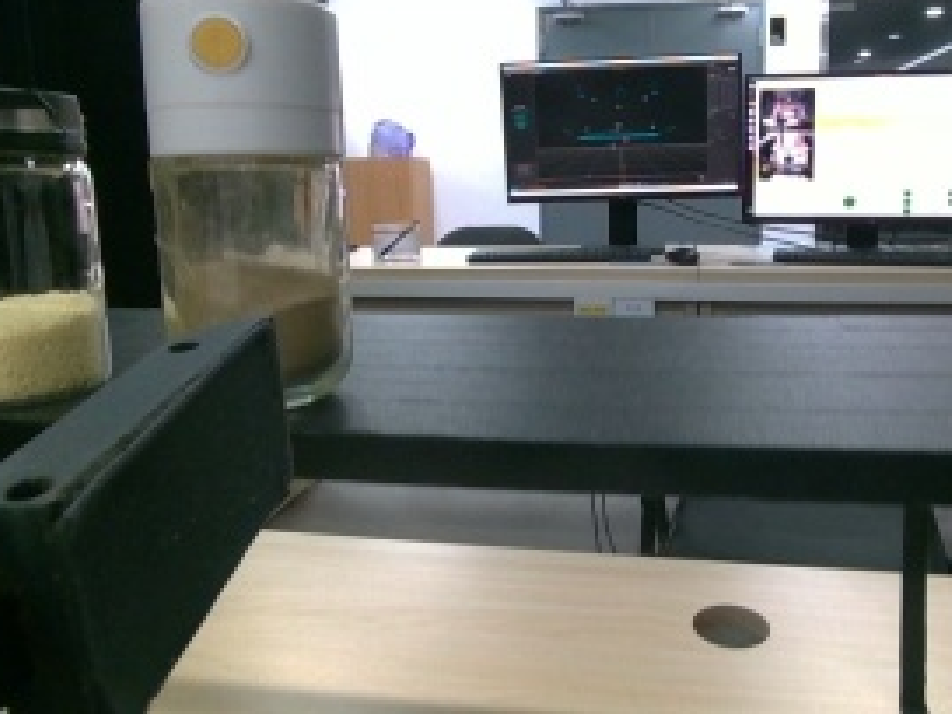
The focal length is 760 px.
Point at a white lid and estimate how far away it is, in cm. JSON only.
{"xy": [239, 43], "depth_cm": 21.8}
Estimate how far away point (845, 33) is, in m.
4.307
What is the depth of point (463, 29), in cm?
468.5
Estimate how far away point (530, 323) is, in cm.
38.9
